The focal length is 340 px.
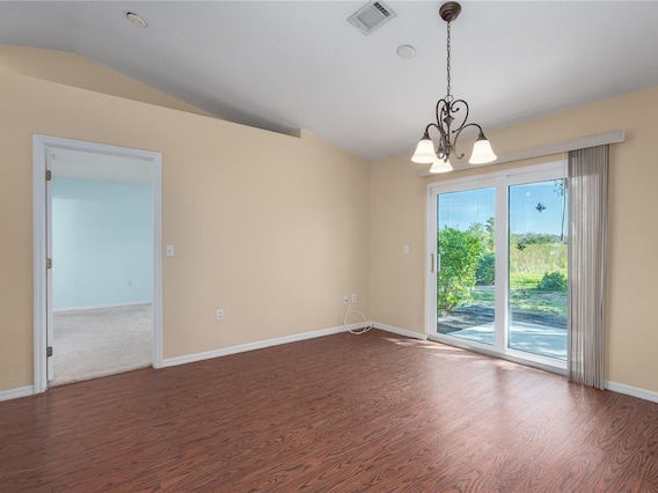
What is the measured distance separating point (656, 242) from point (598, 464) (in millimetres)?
1939

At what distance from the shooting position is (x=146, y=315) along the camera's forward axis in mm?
6318

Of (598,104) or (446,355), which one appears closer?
(598,104)

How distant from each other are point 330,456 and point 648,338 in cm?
286

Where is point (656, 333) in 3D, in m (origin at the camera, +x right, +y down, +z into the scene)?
(2.75, 0.74, 2.84)

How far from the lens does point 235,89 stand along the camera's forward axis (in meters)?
3.91

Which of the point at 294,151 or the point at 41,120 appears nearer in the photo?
the point at 41,120

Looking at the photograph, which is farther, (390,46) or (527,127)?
(527,127)

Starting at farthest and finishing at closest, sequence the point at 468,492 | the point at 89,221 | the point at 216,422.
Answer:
the point at 89,221
the point at 216,422
the point at 468,492

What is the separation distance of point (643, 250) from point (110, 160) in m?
6.77

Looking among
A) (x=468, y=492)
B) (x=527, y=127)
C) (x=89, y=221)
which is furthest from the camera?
(x=89, y=221)

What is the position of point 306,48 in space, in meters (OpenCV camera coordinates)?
(-0.20, -1.76, 3.03)

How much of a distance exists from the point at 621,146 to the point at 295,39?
9.92 ft

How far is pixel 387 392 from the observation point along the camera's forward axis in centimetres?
303

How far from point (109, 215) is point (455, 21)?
7116 mm

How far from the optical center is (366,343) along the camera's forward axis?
15.1ft

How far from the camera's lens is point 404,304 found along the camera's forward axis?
5.01m

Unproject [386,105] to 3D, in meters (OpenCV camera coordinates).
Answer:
(0.64, -1.56, 3.80)

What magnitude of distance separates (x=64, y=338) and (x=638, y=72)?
22.8 feet

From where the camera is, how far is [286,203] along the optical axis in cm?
462

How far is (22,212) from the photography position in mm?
3017

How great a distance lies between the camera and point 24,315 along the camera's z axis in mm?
3024

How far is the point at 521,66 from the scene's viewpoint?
9.31 ft
